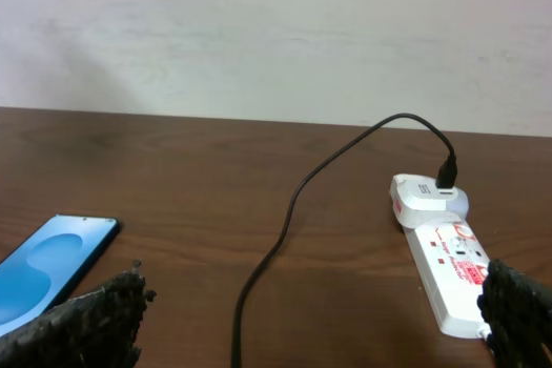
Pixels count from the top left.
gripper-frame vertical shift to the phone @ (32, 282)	down 4.9 inches
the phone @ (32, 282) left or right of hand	left
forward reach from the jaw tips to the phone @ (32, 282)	5.7 inches
